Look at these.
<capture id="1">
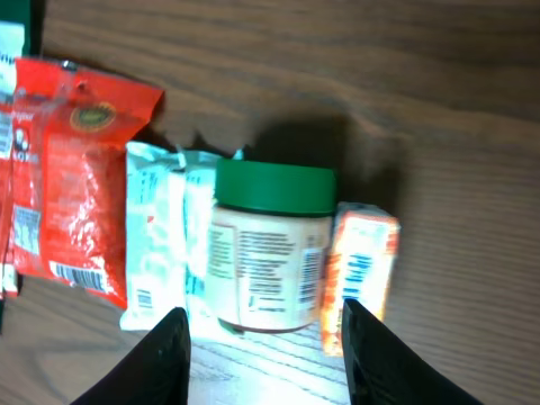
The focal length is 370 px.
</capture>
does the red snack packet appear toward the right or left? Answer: left
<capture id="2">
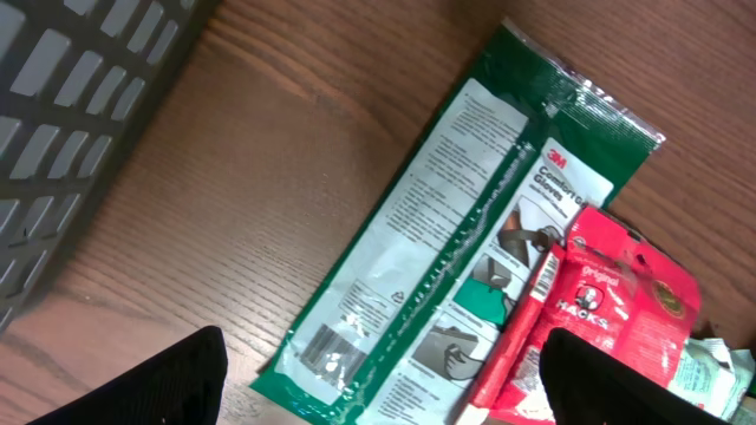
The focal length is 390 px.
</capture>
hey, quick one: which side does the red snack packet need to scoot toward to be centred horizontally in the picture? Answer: left
